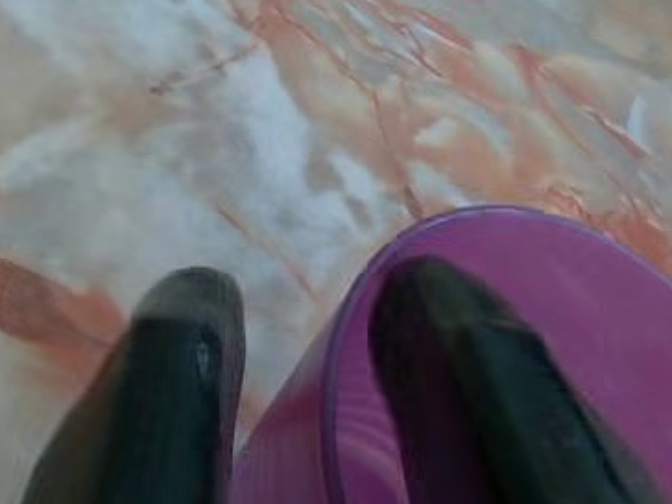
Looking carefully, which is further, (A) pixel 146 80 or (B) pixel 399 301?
(A) pixel 146 80

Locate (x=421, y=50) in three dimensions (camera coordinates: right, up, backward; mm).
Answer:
(31, 74, -281)

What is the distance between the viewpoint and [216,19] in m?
0.238

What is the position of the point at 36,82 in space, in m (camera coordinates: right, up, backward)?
(-0.080, 0.046, -0.193)

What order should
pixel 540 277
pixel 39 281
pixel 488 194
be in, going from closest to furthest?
pixel 540 277, pixel 39 281, pixel 488 194

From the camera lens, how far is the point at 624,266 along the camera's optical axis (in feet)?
0.423

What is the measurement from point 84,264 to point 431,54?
0.537ft

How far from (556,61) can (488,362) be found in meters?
0.272

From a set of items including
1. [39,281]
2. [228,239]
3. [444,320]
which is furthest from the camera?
[228,239]

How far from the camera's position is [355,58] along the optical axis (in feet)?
0.853

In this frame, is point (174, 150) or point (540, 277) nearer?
point (540, 277)

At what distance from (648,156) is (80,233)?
23.3cm

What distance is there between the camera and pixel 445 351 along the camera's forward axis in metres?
0.078

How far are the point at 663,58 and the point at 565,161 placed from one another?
0.388 feet

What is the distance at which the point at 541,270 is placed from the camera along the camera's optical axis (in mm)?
131

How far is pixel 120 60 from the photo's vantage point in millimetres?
210

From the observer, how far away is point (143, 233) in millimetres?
184

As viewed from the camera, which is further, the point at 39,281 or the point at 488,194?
the point at 488,194

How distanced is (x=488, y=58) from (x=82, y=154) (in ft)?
0.568

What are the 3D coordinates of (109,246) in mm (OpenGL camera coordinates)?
(-55, 1, -178)

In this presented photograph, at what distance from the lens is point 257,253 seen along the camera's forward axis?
0.646 ft

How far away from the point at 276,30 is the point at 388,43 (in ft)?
0.151

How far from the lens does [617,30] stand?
358 mm
